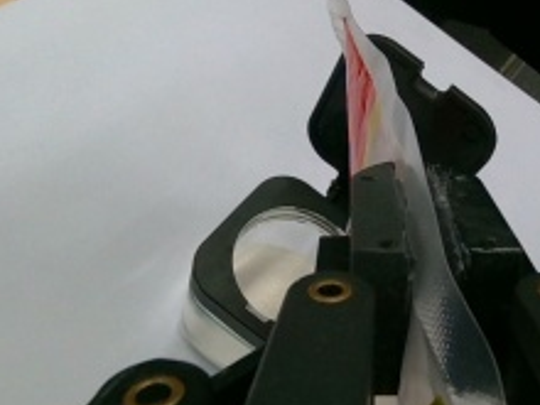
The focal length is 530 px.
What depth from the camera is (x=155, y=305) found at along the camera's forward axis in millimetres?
298

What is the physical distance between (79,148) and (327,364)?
299 mm

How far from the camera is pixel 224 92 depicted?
37.5 centimetres

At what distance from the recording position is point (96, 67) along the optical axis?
36.4 centimetres

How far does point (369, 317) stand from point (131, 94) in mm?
318

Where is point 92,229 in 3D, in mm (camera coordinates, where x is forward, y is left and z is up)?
(312, 95, -15)

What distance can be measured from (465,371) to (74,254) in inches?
10.36

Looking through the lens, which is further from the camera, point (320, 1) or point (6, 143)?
point (320, 1)

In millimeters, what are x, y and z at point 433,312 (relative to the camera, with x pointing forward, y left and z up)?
(81, -26, -17)

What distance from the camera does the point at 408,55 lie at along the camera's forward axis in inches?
7.67

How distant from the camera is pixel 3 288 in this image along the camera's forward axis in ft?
0.946

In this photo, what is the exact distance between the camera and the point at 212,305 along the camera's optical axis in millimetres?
223

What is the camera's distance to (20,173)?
0.320 metres

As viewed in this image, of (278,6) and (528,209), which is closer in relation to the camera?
(528,209)

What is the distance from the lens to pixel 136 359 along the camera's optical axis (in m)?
0.283

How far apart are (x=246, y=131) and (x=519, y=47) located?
2.420 feet

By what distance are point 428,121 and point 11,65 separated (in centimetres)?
26.7

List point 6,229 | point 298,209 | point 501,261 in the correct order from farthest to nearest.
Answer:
point 6,229
point 298,209
point 501,261

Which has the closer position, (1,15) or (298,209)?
(298,209)

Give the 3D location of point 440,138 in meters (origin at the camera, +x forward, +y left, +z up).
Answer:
(0.206, -0.068, 0.026)

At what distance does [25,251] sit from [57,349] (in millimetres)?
56

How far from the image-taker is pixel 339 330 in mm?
68

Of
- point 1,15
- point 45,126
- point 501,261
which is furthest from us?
point 1,15
